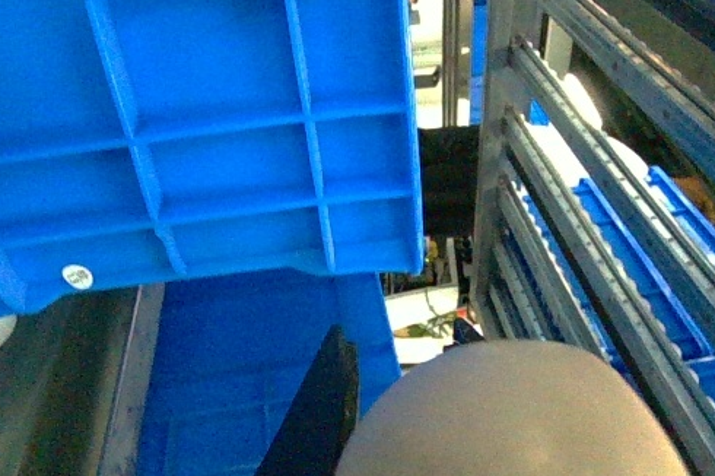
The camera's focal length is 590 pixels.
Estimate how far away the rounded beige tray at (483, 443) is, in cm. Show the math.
True span ~ 4.0 cm
Endpoints: (349, 443), (671, 443)
Span in the image = 671 - 349 = 322 px
Distance = focal length * true span / span in the image = 590 * 4.0 / 322 = 7.3 cm
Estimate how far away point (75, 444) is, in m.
0.258
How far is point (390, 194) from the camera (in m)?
0.176
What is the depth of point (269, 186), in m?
0.181
